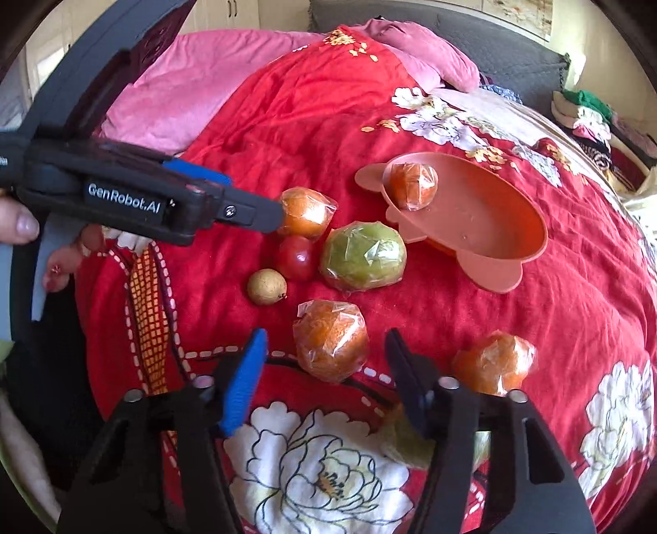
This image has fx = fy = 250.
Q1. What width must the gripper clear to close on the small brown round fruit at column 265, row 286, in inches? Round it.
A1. Approx. 1 inch

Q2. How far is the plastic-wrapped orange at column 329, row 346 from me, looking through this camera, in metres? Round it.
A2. Approx. 0.10 metres

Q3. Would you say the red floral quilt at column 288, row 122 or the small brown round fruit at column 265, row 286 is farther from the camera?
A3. The red floral quilt

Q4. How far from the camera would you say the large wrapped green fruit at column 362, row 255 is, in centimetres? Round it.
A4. Approx. 13 centimetres

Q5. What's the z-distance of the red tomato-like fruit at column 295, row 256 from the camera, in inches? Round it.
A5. Approx. 6 inches

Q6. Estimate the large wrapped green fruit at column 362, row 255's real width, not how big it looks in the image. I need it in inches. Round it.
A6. Approx. 2 inches

